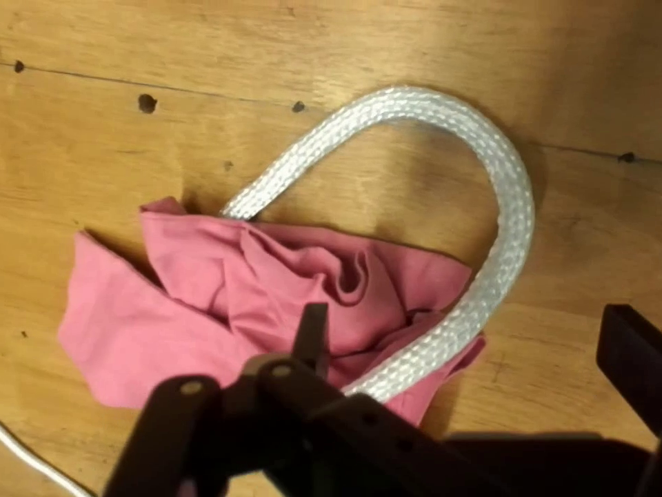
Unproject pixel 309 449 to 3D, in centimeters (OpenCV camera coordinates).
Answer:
(-0.4, 3.9, 9.7)

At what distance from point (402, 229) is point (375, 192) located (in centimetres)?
2.2

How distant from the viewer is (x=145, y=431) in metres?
0.10

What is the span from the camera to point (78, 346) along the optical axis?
299 mm

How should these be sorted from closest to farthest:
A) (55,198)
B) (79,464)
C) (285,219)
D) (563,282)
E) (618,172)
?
1. (618,172)
2. (563,282)
3. (285,219)
4. (55,198)
5. (79,464)

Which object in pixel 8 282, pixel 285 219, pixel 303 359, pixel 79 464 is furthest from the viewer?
pixel 79 464

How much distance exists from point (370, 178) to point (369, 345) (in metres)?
0.08

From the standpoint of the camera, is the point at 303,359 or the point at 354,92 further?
the point at 354,92

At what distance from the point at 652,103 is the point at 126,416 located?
340 mm

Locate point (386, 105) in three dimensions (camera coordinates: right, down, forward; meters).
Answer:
(0.024, -0.060, 0.212)

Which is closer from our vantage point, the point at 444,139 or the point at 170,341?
the point at 444,139

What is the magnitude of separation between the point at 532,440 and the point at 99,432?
0.33 meters

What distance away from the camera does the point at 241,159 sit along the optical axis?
25.1 cm

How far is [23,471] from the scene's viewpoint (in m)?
0.39

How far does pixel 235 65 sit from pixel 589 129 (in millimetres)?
158

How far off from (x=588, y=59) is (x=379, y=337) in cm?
14.4

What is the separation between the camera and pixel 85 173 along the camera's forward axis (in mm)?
279

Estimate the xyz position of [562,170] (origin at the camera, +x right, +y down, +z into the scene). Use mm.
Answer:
(100, -33, 211)

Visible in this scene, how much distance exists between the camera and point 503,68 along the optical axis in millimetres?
204

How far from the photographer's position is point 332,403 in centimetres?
9.8

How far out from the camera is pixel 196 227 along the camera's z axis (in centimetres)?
23.7

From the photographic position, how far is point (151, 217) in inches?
9.14

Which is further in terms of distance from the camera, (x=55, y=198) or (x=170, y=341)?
(x=55, y=198)
